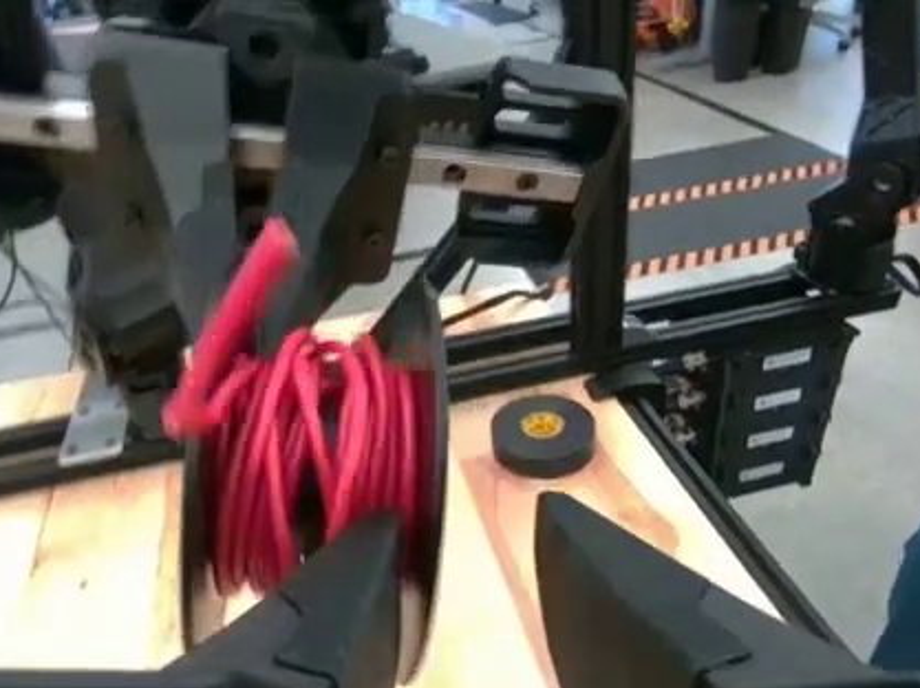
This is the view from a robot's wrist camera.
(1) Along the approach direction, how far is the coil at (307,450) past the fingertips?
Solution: 0.6 cm
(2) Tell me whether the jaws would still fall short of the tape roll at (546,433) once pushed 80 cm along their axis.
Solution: Nope
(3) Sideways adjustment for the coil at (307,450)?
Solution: Left 2.6 cm
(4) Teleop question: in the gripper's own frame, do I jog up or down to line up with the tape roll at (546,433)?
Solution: Down
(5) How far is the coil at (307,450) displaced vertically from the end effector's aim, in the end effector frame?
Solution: Up 1.0 cm
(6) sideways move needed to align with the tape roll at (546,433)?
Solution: Right 8.8 cm
